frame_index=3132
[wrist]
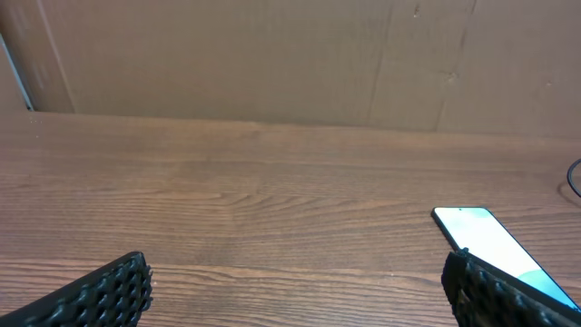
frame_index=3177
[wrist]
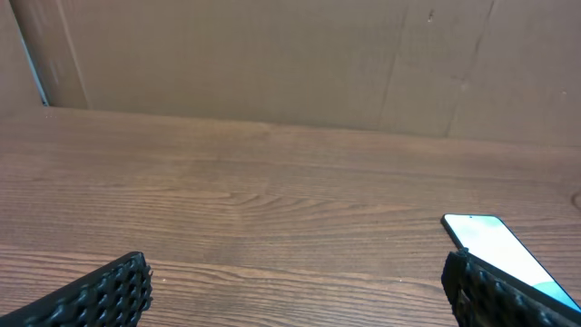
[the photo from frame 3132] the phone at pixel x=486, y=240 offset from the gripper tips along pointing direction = 19.2 centimeters.
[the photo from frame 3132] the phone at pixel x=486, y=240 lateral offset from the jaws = Right by 22.3 centimeters.
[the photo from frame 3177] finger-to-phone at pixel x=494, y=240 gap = 34.8 centimeters.
